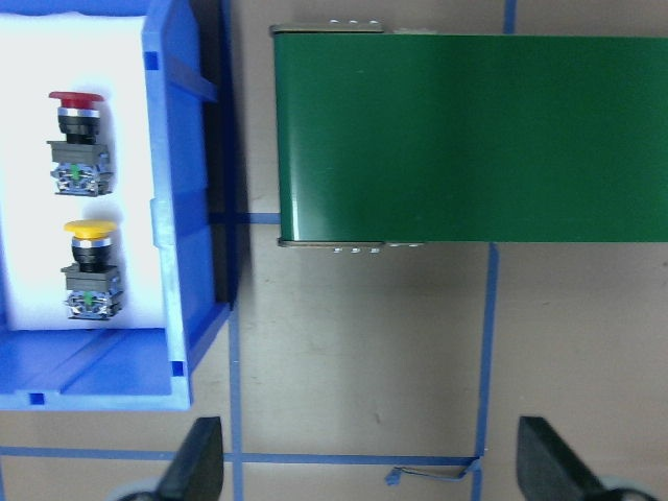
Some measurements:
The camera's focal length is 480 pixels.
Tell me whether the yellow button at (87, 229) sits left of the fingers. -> yes
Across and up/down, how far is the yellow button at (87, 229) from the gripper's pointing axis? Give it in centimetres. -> 21.0 left / 5.1 up
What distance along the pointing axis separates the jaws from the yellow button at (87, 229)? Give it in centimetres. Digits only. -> 22.5
